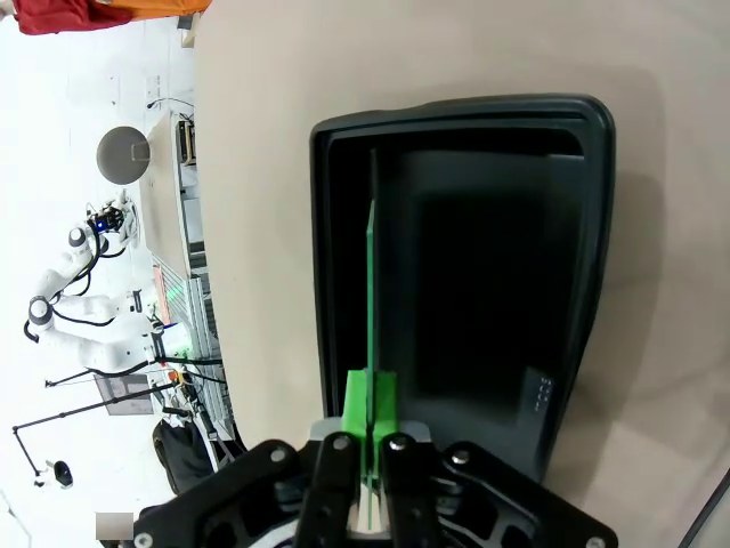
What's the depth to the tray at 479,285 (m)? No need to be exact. 0.16
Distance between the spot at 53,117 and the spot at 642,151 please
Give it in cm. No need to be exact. 324
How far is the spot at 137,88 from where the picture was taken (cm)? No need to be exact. 242
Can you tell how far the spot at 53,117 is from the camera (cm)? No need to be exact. 209
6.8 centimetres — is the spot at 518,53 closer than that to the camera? no
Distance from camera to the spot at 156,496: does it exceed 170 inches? no
